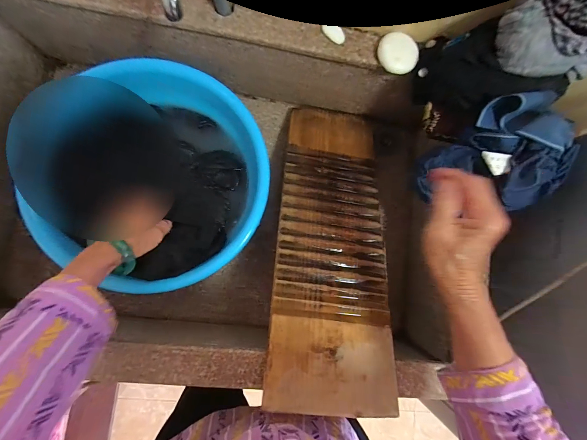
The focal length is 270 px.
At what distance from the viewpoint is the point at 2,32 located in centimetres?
42.0

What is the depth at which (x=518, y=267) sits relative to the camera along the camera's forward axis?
0.441m

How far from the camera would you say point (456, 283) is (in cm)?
26.9

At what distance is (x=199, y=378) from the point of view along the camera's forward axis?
35.1 centimetres

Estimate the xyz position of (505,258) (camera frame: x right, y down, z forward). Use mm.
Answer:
(361, 66, 464)

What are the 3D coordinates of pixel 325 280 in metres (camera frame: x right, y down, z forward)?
(0.048, 0.090, 0.405)

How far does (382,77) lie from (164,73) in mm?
348

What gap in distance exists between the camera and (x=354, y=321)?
0.386 m

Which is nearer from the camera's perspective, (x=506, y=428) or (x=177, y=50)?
(x=506, y=428)

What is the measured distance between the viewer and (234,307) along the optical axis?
1.760 ft

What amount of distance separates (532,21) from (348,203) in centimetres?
30.5

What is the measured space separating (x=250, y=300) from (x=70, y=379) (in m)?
0.323

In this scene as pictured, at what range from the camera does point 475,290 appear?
0.267 metres

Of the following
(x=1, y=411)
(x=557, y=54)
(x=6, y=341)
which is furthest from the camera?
(x=557, y=54)

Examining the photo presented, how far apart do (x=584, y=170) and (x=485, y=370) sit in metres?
0.322

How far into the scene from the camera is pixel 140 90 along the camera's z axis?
1.398 feet

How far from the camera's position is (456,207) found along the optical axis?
262mm

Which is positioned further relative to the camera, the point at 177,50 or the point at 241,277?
the point at 241,277

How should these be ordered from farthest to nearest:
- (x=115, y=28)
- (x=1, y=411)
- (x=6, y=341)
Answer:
(x=115, y=28) > (x=6, y=341) > (x=1, y=411)

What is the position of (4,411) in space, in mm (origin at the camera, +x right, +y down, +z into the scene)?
(-208, 138, 197)

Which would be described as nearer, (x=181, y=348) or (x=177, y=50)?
(x=181, y=348)

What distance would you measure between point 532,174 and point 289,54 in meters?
0.368

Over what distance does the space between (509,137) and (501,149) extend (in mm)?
17
